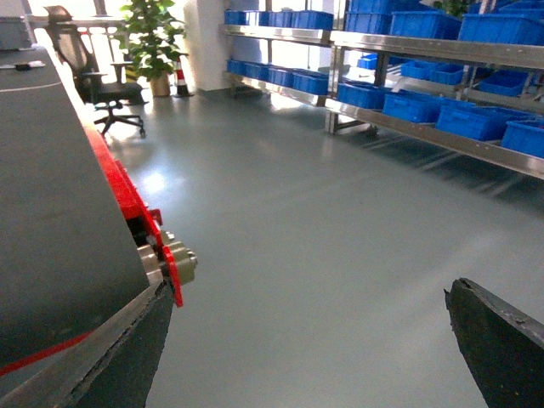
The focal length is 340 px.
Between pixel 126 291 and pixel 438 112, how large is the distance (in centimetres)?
265.1

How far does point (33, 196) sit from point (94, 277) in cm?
28.5

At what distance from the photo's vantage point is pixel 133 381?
78 millimetres

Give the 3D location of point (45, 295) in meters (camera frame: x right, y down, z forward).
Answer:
(-0.280, 0.101, 0.410)

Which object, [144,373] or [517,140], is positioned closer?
[144,373]

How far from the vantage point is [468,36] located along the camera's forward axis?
207.4 cm

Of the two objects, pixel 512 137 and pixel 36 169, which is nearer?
pixel 36 169

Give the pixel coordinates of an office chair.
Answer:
(94, 76)

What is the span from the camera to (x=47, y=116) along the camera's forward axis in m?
1.04

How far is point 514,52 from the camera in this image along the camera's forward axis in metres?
1.85

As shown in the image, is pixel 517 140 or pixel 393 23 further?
pixel 393 23

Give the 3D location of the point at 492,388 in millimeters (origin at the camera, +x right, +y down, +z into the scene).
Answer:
(53, 44, 84)

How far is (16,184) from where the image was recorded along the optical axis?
651mm

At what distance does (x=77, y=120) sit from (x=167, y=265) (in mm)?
766

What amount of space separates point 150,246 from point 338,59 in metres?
2.95

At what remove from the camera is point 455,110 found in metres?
2.28

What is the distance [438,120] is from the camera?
2380 millimetres

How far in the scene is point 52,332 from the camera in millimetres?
407
